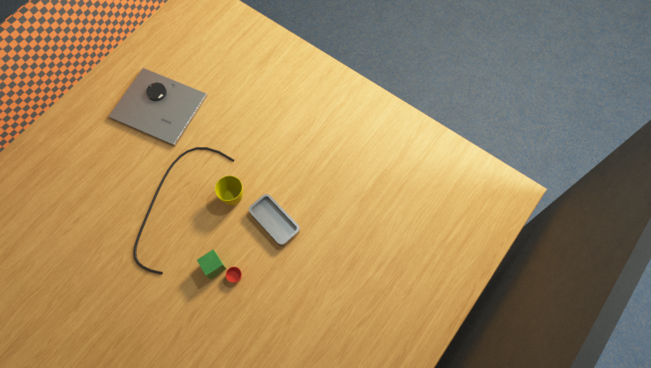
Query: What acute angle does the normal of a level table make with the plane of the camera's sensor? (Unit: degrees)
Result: 68 degrees
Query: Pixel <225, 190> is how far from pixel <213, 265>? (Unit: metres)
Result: 0.20 m
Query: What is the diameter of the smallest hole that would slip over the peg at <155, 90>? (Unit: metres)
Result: 0.05 m
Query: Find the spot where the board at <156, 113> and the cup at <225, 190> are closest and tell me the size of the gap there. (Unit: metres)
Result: 0.18 m
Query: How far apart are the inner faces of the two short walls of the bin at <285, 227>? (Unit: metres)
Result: 0.12 m
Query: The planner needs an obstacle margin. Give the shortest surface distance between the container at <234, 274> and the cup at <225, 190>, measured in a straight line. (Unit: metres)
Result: 0.15 m
